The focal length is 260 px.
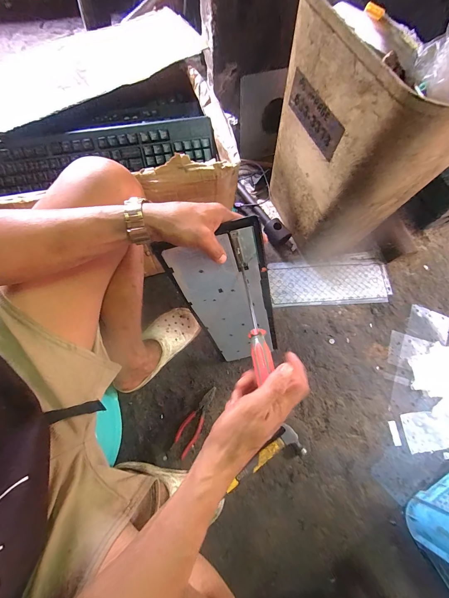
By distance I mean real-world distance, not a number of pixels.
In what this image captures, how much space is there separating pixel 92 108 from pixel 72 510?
0.680 m

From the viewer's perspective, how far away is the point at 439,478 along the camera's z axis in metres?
0.615

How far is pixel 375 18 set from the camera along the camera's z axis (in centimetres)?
34.8

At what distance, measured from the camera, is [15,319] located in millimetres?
359

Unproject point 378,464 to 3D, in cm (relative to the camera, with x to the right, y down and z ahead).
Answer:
(36.7, 39.6, 63.2)

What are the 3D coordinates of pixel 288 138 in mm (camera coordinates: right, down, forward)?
(150, -377, 620)

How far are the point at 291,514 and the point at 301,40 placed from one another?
3.134 ft

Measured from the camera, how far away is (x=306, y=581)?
556 millimetres

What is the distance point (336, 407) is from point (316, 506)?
8.92 inches

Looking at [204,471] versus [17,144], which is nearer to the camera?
[204,471]

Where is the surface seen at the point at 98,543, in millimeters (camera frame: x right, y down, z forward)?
(-155, 301, 327)

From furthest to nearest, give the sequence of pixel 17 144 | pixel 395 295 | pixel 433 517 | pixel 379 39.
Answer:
1. pixel 395 295
2. pixel 433 517
3. pixel 17 144
4. pixel 379 39

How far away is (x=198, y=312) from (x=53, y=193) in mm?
279

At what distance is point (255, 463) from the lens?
1.971 feet

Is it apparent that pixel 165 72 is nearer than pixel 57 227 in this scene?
No

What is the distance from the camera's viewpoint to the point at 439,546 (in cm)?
51.6

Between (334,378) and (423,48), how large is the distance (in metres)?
0.653

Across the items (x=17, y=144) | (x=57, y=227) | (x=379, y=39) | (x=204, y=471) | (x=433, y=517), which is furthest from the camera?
(x=433, y=517)

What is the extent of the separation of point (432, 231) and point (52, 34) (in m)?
1.724

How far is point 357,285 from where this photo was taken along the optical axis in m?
0.781

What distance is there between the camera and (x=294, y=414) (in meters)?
0.683

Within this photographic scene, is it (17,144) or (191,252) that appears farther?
(17,144)

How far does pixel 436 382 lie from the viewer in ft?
2.268
